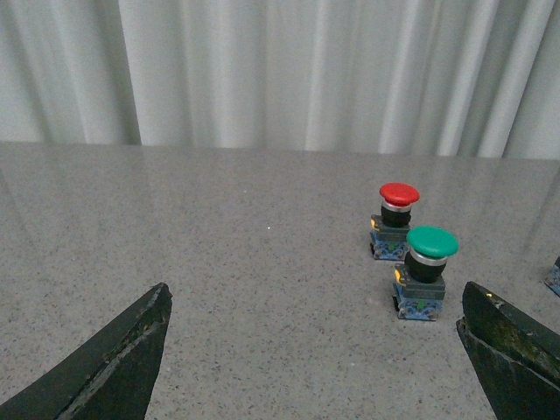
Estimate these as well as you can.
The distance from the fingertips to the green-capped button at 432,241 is 0.199 metres.
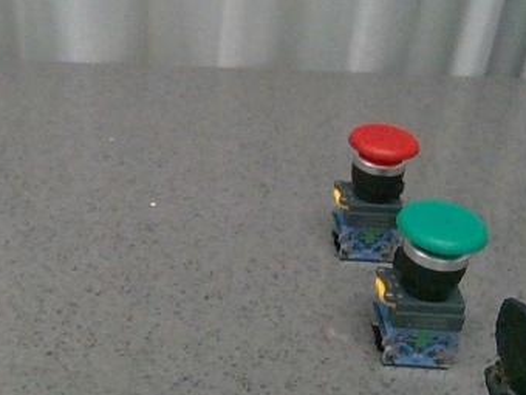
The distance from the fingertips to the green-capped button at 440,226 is 0.199 metres.
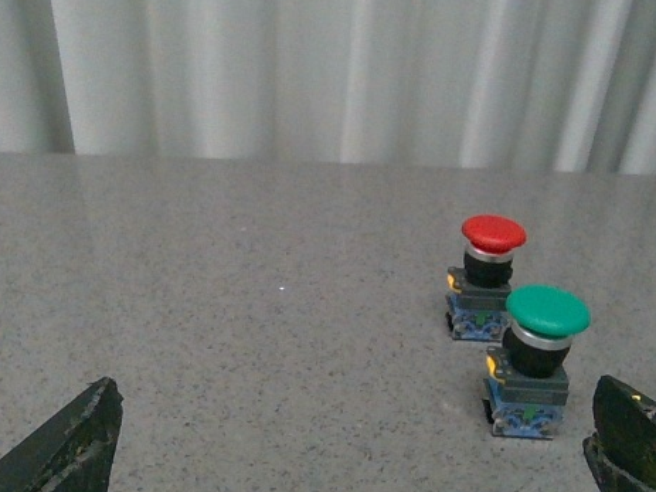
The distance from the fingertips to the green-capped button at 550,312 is 0.198 metres.
